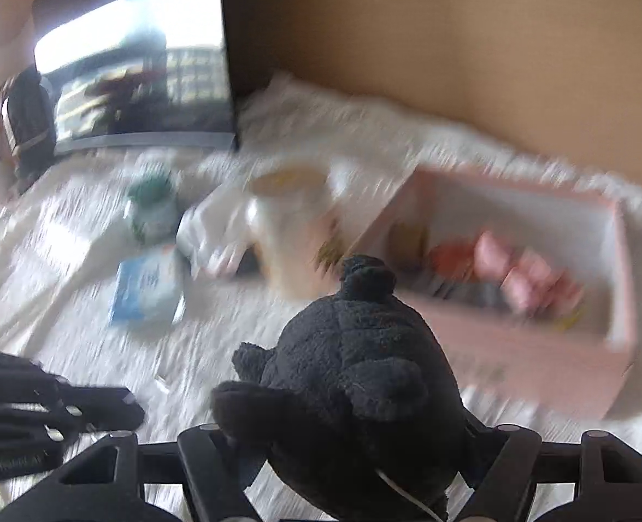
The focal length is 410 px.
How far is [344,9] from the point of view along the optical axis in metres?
0.41

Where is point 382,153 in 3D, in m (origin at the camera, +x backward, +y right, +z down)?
(-0.426, 0.064, -0.118)

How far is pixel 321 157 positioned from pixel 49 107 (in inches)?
26.62

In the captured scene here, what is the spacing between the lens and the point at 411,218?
0.35 meters

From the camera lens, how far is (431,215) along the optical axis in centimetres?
38.3

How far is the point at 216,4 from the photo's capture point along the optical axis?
1.259 feet

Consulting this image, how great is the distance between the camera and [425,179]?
0.37m

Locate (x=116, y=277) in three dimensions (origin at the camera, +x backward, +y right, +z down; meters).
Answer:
(-0.384, -0.213, 0.011)

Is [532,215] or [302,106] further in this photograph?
[302,106]

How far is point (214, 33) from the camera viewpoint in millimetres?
398

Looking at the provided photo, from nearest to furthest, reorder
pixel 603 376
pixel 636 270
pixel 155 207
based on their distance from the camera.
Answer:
1. pixel 603 376
2. pixel 636 270
3. pixel 155 207

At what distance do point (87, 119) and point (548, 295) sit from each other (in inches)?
29.55

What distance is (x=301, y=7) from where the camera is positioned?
1.410 feet

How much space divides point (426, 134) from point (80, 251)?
1.388 feet

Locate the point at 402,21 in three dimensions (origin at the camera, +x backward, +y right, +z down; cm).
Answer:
(-37.9, 7.9, -26.4)

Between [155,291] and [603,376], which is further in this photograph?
[155,291]

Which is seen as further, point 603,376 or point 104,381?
point 104,381

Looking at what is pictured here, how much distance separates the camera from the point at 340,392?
0.311 ft

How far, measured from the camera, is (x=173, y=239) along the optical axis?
0.43 meters

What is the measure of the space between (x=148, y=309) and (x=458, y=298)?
0.837 feet

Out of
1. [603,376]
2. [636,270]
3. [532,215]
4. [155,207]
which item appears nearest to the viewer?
[603,376]

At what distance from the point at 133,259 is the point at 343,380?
361 mm

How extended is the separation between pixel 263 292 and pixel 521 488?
28.7 centimetres
